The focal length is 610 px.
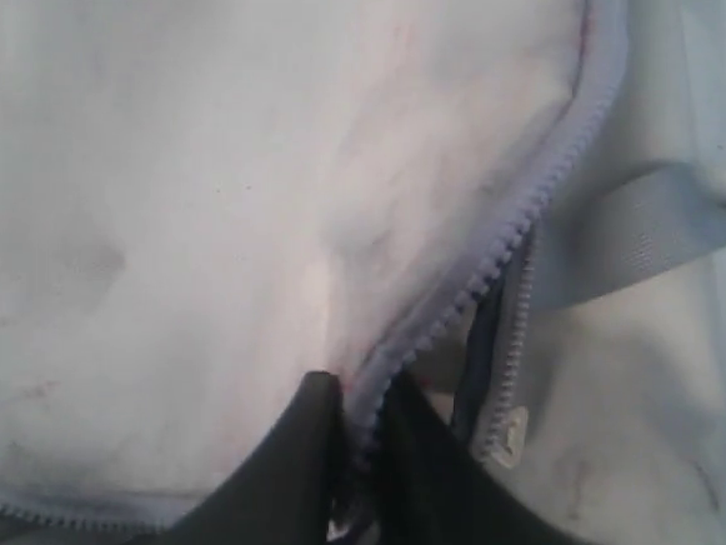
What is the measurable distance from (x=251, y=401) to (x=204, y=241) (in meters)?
0.048

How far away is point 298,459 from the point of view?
84 mm

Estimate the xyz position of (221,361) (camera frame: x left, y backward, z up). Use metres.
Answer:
(0.040, -0.176, -0.025)

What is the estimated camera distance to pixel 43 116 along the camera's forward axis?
17.9cm

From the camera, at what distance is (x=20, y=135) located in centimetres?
17.6

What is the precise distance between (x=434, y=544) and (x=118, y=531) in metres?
0.117

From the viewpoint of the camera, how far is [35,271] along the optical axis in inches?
6.87

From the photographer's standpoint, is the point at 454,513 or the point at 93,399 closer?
the point at 454,513

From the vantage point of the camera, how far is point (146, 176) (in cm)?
18.0

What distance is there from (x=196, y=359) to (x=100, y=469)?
38mm

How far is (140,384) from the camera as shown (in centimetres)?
17.3

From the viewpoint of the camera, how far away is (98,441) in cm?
17.1

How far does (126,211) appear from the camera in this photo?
0.587ft

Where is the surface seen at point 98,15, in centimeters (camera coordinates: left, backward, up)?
(8.1, -18.5, 7.9)

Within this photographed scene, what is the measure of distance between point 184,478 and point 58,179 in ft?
0.304

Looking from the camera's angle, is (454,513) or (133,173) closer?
(454,513)

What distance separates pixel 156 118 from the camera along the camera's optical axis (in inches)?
7.21

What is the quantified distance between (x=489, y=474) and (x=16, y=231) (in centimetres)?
15.2

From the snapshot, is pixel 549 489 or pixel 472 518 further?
pixel 549 489

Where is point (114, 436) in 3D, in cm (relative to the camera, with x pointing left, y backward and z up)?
(6.8, -17.1, -4.5)
